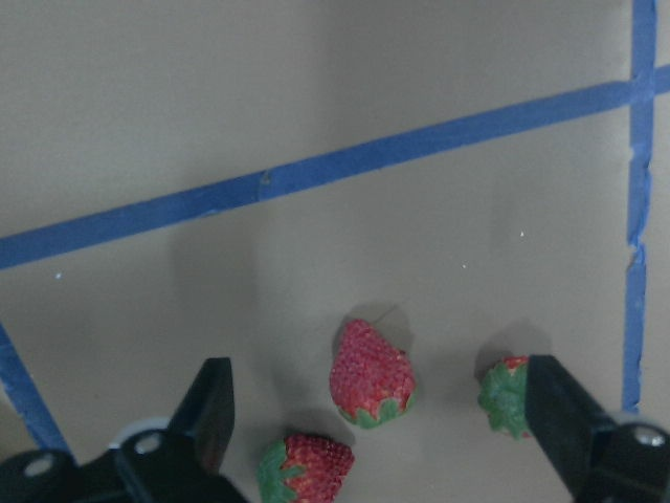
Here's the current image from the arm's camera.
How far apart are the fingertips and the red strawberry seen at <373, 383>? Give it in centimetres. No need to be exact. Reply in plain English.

That's about 1cm.

